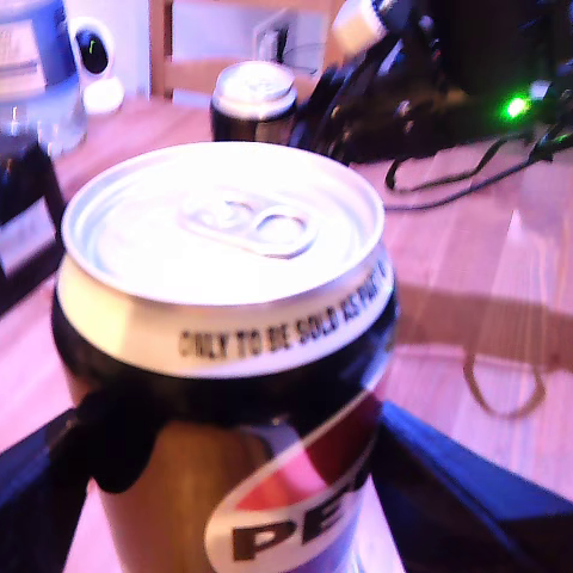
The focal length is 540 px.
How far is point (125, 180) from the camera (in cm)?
10.4
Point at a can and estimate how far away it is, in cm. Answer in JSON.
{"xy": [227, 285], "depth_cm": 8.0}
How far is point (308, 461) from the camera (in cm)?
9.0
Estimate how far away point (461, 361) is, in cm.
40.7
